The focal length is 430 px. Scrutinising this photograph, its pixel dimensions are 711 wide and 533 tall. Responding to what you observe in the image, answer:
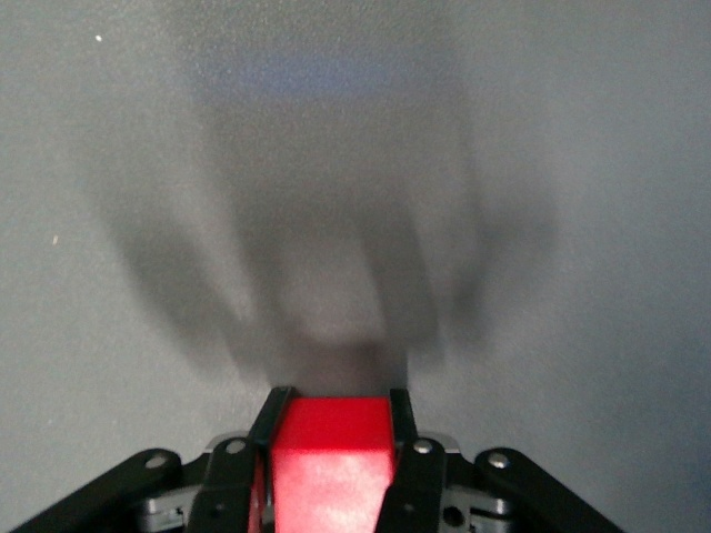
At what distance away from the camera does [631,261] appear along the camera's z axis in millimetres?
151

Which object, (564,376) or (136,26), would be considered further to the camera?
(564,376)

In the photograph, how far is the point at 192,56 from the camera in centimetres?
12.1

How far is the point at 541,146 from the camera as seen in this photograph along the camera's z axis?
0.14 meters

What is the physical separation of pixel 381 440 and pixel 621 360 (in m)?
0.10

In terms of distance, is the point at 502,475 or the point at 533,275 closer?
the point at 502,475

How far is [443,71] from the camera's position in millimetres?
128

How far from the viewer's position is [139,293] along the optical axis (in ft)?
0.46

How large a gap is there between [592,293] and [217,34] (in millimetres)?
148

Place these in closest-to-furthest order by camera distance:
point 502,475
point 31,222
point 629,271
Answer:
point 502,475, point 31,222, point 629,271

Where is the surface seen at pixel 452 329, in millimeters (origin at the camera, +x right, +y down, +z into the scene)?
(34, 22, 153)

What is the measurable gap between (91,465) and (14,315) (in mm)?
61

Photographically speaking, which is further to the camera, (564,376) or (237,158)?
(564,376)

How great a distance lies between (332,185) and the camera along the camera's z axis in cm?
13.5

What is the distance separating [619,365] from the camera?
0.16 metres

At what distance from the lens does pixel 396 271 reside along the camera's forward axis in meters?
0.14

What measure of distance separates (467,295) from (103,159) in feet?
0.40

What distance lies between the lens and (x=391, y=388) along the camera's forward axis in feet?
0.52

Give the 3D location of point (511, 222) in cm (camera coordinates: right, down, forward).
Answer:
(5.1, -1.5, 14.3)

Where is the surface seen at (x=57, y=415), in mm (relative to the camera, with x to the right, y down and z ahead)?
(-106, 52, 149)

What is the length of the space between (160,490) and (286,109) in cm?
10.8

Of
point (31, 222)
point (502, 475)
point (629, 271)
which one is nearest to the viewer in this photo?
point (502, 475)
